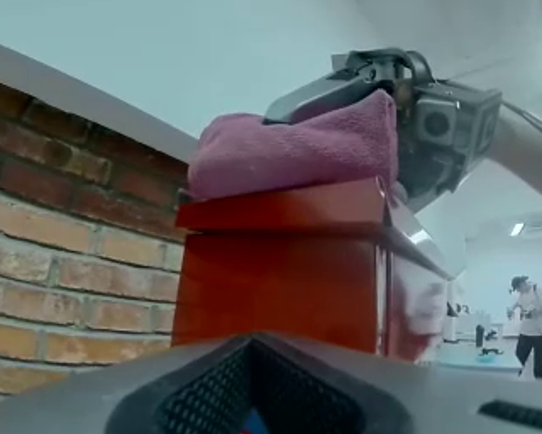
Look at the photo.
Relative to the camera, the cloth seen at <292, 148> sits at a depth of 134 mm.
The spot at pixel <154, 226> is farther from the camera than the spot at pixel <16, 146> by 170 mm.
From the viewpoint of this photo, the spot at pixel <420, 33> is 1687 mm away.
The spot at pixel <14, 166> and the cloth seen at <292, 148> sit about 417 mm from each other.
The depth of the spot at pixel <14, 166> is 267 mm.
